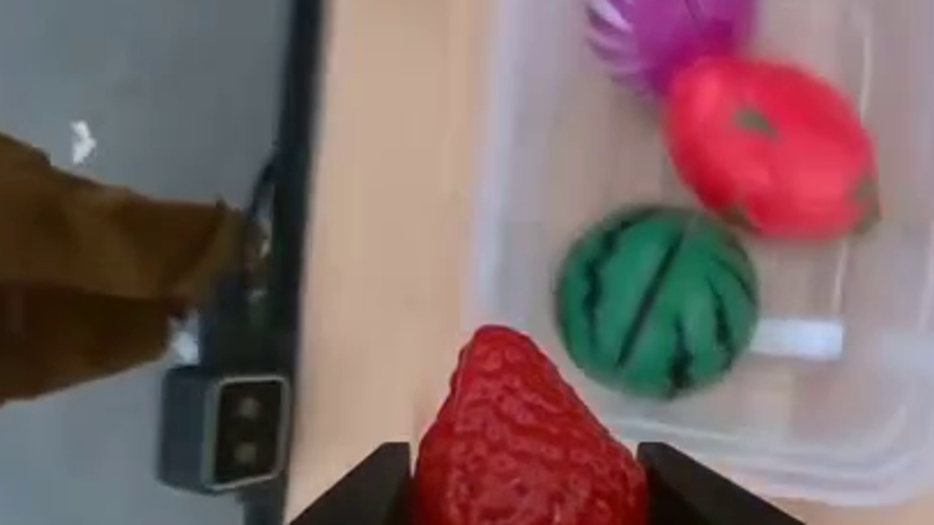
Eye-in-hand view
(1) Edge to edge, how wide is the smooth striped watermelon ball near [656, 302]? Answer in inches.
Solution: 2.2 in.
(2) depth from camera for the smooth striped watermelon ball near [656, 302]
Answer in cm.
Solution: 20.3 cm.
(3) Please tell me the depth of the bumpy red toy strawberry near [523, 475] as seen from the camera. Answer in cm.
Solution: 8.8 cm.
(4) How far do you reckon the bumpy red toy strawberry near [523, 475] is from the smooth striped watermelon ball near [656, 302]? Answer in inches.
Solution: 5.0 in.
